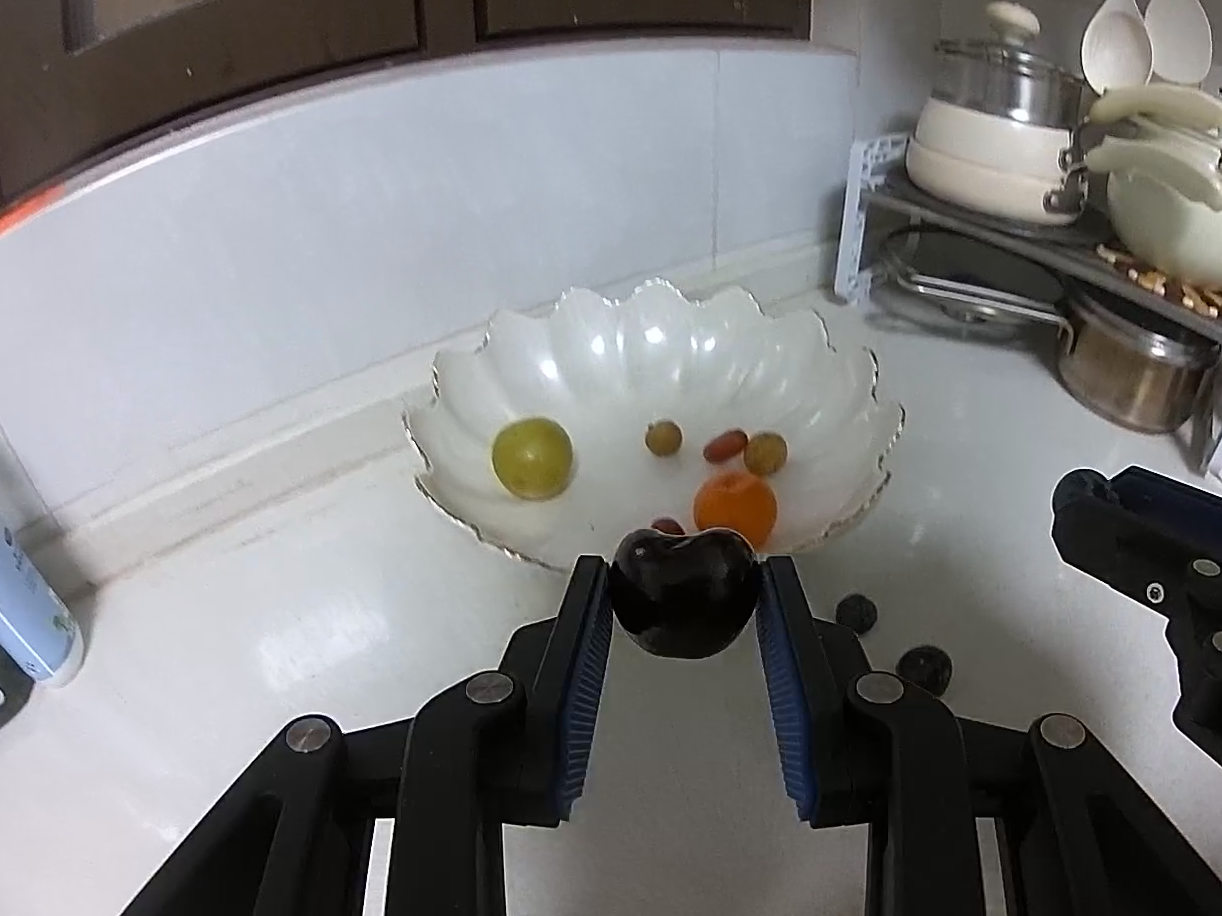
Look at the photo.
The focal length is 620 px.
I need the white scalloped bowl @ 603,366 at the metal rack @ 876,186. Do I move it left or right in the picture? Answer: Right.
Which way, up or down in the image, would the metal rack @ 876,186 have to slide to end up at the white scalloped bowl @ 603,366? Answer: Down.
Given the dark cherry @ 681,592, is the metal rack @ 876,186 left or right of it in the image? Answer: Right.
